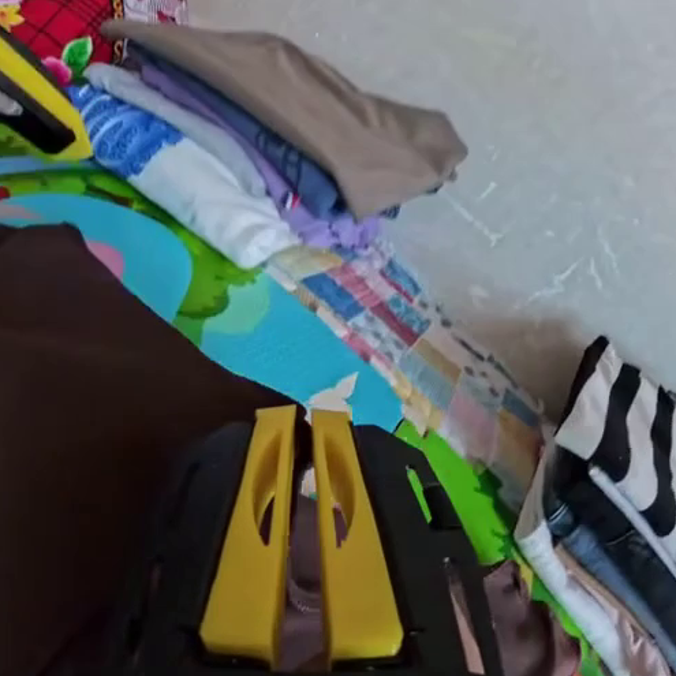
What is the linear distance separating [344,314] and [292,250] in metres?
0.135

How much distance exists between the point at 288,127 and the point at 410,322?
375 mm

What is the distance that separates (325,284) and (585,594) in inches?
20.87

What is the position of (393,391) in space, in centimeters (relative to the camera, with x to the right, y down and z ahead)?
(6.6, 6.0, 44.9)

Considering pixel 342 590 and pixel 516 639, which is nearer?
pixel 342 590

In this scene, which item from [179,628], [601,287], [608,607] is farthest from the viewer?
[601,287]

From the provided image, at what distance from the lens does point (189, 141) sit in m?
0.438

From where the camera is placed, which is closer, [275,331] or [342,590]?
[342,590]

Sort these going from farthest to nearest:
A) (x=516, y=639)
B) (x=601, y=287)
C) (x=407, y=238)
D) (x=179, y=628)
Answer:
1. (x=407, y=238)
2. (x=601, y=287)
3. (x=516, y=639)
4. (x=179, y=628)

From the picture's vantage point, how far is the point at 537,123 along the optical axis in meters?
0.587

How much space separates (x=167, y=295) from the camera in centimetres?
34.9

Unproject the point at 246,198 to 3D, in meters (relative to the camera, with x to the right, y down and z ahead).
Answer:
(-0.103, -0.165, 0.434)

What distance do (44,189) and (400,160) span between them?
0.458 metres

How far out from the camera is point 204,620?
0.052 meters

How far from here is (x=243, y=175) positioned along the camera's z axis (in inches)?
17.44

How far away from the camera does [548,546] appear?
347mm

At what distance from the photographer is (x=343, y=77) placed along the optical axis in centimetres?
63.8

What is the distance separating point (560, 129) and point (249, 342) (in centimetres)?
63.6

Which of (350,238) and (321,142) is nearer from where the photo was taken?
(321,142)

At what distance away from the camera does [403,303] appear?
0.700 meters

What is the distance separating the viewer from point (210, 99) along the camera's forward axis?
42.5 centimetres

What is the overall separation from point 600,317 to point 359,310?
454 mm

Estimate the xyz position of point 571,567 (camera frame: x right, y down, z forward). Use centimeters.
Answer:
(27.2, 24.0, 33.8)
